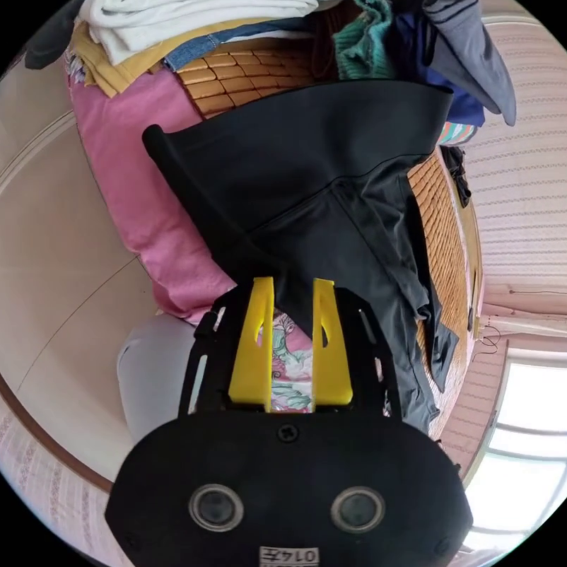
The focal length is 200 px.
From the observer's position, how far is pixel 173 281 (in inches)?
7.20

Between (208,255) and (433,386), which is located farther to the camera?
(433,386)

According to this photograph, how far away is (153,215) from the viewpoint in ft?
0.514

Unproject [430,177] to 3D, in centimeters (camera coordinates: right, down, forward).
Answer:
(49.5, -36.1, 49.9)

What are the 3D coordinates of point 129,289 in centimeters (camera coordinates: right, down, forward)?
(-52.2, 2.4, 55.8)

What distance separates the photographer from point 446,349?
60.7cm

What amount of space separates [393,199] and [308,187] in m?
0.192

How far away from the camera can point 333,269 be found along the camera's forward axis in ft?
0.780

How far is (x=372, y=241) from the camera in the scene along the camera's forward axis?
0.267 metres

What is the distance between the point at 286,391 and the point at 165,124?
345 mm

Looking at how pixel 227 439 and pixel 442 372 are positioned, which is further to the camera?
pixel 442 372

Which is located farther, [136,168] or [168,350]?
[168,350]

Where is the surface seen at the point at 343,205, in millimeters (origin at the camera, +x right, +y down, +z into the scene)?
(77, -100, 236)

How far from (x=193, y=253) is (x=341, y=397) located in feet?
0.553

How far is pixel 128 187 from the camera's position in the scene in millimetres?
144

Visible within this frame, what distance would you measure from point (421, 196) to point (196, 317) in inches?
23.21

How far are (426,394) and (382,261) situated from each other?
564 millimetres

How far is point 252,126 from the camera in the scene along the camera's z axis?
0.156 metres

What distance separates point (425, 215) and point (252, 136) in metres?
0.511

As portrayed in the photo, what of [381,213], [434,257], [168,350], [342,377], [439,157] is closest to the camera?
[342,377]

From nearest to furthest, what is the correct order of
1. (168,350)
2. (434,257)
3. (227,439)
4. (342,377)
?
1. (227,439)
2. (342,377)
3. (168,350)
4. (434,257)

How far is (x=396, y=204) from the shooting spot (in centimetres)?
30.7

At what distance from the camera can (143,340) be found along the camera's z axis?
17.9 centimetres
